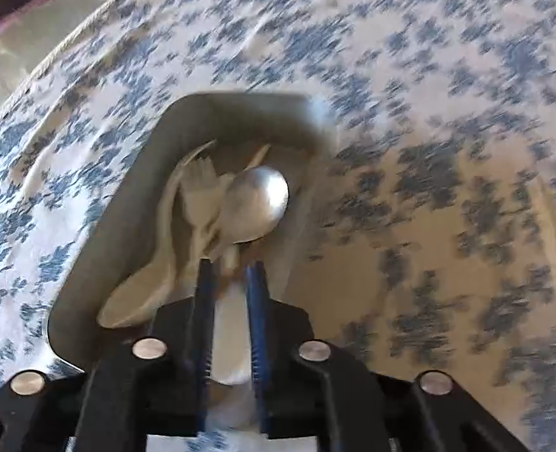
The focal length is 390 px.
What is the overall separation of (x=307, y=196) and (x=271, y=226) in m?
0.043

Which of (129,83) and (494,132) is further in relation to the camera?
(129,83)

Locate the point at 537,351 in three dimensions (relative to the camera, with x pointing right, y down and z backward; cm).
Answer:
(15.4, 7.8, -18.6)

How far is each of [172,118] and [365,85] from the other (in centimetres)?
17.6

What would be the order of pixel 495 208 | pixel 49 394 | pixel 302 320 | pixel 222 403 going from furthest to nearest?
pixel 495 208 > pixel 222 403 > pixel 302 320 > pixel 49 394

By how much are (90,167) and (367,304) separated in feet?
0.894

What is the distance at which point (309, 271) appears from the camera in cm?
24.6

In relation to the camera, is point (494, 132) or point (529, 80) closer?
point (494, 132)

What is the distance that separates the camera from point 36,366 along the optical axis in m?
0.229

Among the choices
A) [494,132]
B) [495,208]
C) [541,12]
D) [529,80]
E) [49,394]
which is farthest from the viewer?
[541,12]

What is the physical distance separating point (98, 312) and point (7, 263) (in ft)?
0.468

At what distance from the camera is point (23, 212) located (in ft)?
1.046

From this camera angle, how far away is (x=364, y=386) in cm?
7.2

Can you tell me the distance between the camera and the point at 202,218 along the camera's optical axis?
27.3 cm

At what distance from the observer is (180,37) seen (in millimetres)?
450

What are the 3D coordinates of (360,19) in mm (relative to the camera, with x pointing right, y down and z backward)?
(102, -234, -403)

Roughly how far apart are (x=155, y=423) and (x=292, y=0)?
513 millimetres

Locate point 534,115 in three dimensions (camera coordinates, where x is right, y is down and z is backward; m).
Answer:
(0.228, -0.087, -0.281)

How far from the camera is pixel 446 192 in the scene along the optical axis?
0.258m

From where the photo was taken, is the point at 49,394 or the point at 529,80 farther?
the point at 529,80

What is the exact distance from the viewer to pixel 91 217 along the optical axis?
11.80 inches

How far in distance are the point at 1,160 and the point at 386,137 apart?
0.424 meters

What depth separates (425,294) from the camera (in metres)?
0.223
